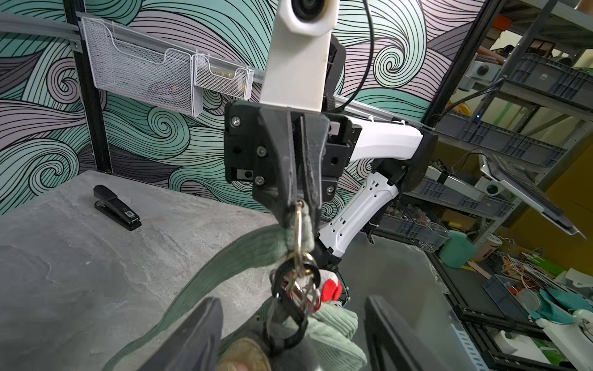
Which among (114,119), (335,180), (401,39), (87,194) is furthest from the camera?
(114,119)

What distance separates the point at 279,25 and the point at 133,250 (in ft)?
1.925

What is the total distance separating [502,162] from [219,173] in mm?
813

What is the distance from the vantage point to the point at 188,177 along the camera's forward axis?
78.2 centimetres

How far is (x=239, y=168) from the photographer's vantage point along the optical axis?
0.175 meters

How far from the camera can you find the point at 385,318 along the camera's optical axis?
7.7 centimetres

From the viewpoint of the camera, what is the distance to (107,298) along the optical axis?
416 mm

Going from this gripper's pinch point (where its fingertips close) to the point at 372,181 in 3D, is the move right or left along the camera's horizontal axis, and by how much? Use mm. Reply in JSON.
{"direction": "right", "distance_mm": 180}

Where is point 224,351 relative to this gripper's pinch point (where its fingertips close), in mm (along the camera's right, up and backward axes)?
(-35, -27, -10)

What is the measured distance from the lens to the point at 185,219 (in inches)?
25.15

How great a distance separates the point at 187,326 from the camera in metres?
0.074

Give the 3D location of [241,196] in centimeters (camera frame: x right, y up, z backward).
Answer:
(-20.2, -2.9, -81.6)

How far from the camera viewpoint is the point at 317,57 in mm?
152

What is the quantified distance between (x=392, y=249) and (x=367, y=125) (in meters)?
0.639

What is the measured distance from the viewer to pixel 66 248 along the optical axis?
473 millimetres

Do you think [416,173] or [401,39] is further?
[401,39]

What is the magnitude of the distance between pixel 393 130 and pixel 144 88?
635 mm

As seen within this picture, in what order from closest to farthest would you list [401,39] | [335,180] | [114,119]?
[335,180] → [401,39] → [114,119]

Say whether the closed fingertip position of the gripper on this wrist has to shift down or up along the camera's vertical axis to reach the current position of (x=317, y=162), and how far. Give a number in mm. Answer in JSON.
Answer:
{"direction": "up", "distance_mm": 65}

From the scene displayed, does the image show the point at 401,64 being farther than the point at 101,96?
No

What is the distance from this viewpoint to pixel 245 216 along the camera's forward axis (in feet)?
2.381

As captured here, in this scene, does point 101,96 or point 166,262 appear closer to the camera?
point 166,262

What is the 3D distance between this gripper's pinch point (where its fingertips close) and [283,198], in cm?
4.8

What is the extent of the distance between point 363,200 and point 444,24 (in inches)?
19.87

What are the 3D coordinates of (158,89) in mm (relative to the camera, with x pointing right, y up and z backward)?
(-364, 253, -565)

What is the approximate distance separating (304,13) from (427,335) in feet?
2.326

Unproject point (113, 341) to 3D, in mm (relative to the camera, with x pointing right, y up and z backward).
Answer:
(-316, -251, -365)
